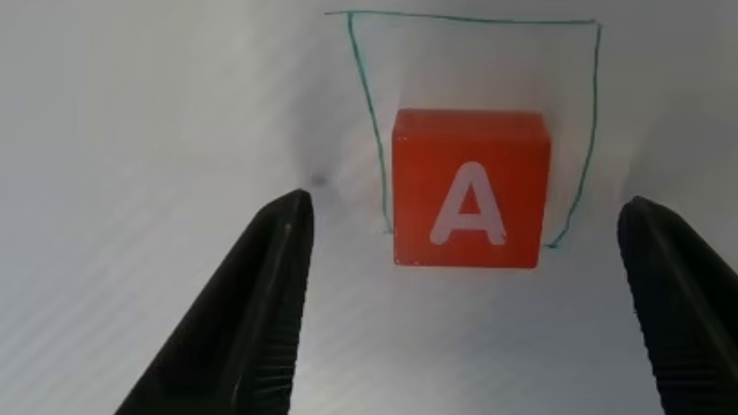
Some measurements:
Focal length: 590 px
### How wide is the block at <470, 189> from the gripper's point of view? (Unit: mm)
I'd estimate 30 mm.

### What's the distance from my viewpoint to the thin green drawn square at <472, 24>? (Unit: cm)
It's roughly 11.2 cm from the lens.

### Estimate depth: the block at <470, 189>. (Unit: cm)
Looks like 11.3 cm.

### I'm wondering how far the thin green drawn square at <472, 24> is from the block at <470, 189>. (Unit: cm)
~3.2 cm

